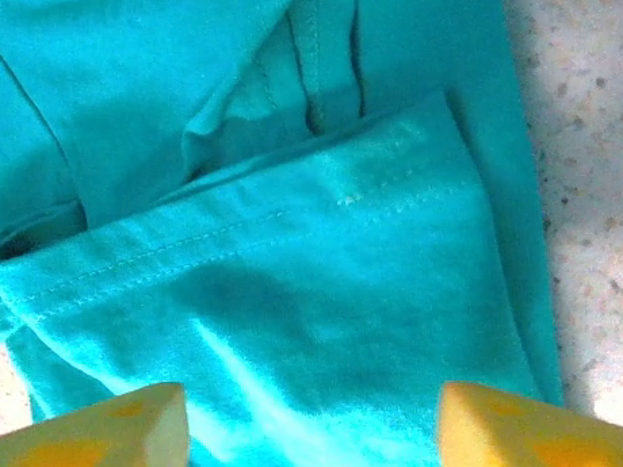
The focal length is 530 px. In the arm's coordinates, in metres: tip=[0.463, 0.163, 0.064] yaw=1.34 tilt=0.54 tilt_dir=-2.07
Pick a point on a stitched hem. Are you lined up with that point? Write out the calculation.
Stitched hem: at (276, 228)
Going straight down, the gripper lands at: (382, 328)
Gap right in the image ≈ -0.025 m
Gap up in the image ≈ 0.021 m
Image right, in the arm's axes = (cos(yaw), sin(yaw)) = (cos(1.34), sin(1.34)) = (0.229, 0.973)
Image up, in the arm's axes = (-sin(yaw), cos(yaw)) = (-0.973, 0.229)
Move = gap right × image right + gap up × image up = -0.025 × (0.229, 0.973) + 0.021 × (-0.973, 0.229) = (-0.026, -0.020) m
Goal = tip + move = (0.463, 0.163) + (-0.026, -0.020) = (0.437, 0.143) m
Length of the move = √((-0.026)² + (-0.020)²) = 0.033 m
Lined up (within 0.02 m)? 0.033 ≥ 0.02, so no
